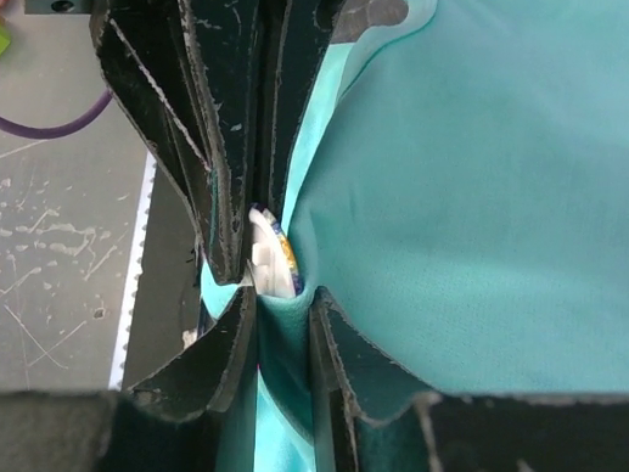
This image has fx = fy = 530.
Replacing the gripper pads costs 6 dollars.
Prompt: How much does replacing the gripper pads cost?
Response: Replacing the gripper pads costs 6 dollars.

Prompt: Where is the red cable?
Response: The cable is purple, at the left.

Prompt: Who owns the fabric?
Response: Can't tell from the photo.

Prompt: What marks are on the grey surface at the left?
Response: Scratches

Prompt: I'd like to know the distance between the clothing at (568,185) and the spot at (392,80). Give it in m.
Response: 0.087 m

